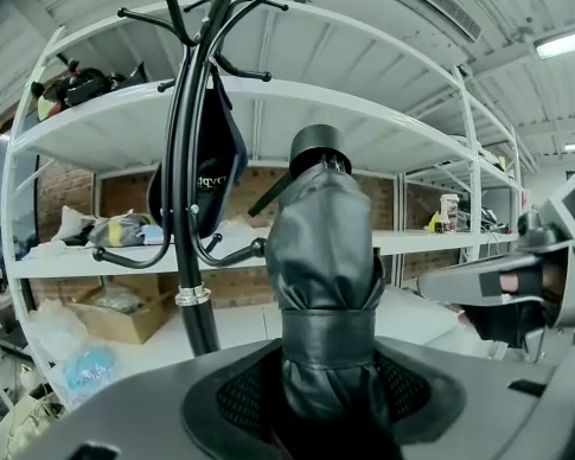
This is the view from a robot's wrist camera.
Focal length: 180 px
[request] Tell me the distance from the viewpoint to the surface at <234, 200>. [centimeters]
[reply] about 102.8 cm
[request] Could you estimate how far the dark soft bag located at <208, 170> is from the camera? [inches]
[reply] about 12.2 in
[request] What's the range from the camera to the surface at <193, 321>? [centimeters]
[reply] about 23.4 cm
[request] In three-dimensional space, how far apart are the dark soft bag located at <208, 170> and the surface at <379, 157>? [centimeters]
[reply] about 88.9 cm
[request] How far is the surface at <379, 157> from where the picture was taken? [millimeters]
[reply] about 864 mm
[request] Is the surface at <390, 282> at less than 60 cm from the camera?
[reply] nope
